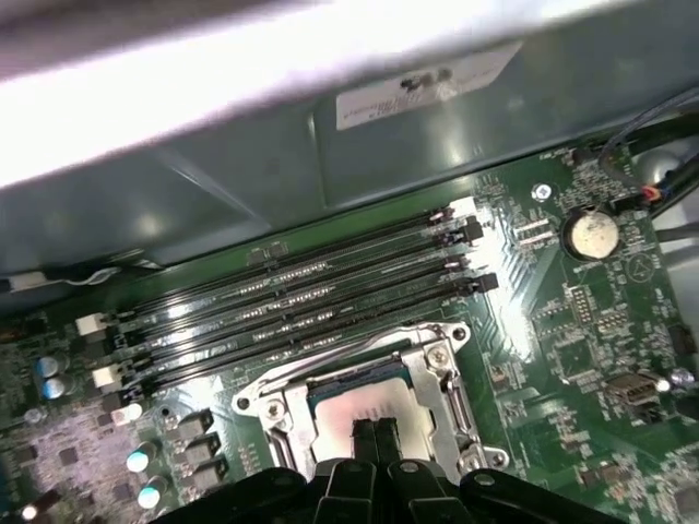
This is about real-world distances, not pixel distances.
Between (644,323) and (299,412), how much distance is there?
0.154 m

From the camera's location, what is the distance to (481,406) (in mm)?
184

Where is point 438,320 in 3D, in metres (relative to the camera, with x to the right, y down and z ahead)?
(0.038, 0.022, 0.183)

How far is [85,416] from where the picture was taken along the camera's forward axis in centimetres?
17.8

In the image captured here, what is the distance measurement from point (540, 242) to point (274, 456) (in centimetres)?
14.4

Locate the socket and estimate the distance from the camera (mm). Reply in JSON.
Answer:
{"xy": [371, 409], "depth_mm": 175}

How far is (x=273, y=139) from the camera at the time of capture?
0.253ft

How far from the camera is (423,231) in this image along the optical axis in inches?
7.10

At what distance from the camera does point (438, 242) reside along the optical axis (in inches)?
7.07

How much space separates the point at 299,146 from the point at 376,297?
10.4cm

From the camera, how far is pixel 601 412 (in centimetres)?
18.6

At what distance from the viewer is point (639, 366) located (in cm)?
18.7

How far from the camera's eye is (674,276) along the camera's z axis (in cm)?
20.3

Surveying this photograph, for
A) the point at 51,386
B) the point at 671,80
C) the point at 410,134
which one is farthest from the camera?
the point at 51,386

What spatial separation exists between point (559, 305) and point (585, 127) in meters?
0.073

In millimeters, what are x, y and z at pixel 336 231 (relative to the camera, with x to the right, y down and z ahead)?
(-5, -15, 181)

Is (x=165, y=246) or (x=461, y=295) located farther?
(x=461, y=295)

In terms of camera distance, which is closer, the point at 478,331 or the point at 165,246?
the point at 165,246
